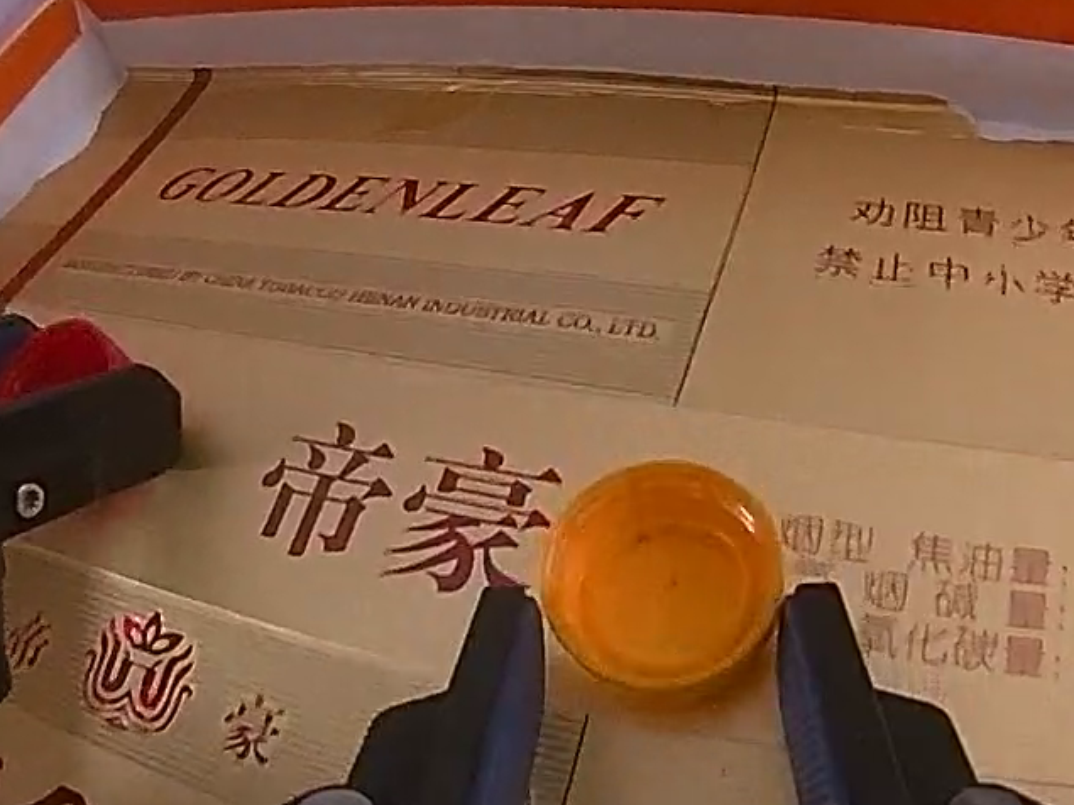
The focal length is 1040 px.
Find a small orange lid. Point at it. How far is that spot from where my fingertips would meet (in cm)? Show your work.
Where the fingertips would meet: at (678, 633), depth ≈ 12.9 cm
Small orange lid: at (665, 567), depth ≈ 13.0 cm
Ahead = object depth - fingertip depth = 13.0 - 12.9 = 0.1 cm
Right of the fingertips ≈ -0.2 cm
Down from the fingertips ≈ -0.9 cm
Straight-line distance = sqrt(ahead^2 + right^2 + down^2) = sqrt(0.1^2 + (-0.2)^2 + (-0.9)^2) = 0.9 cm
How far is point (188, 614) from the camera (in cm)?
14.4
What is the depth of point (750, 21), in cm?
20.0
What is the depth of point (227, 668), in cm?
13.8
